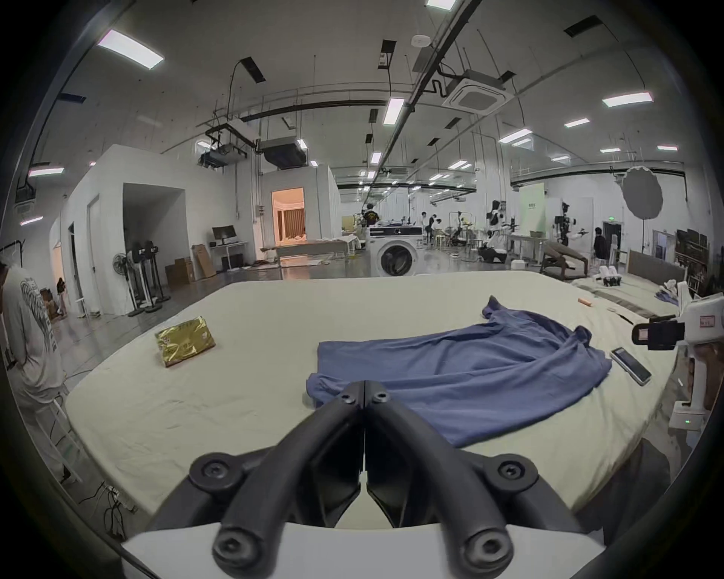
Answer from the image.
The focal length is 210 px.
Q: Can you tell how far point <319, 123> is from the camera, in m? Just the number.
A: 6.487
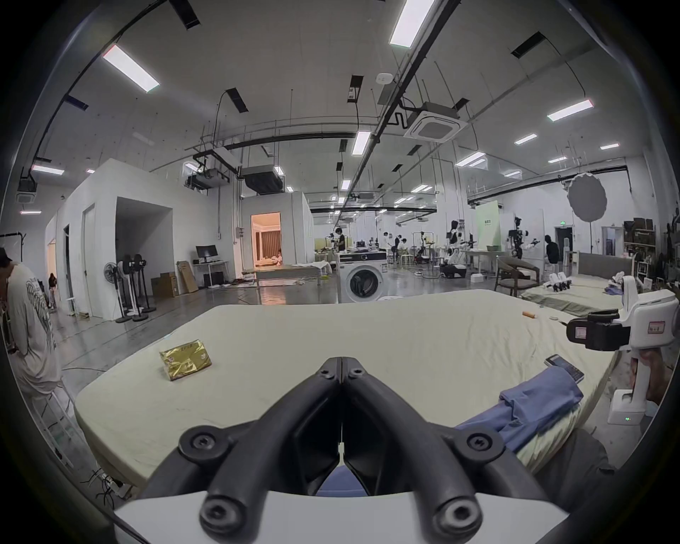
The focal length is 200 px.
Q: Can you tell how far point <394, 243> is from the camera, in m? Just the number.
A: 8.225
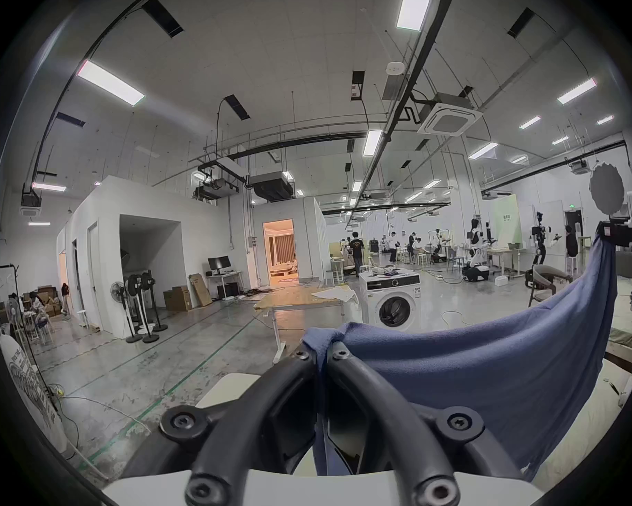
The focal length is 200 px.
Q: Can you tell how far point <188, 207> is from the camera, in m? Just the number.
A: 4.688
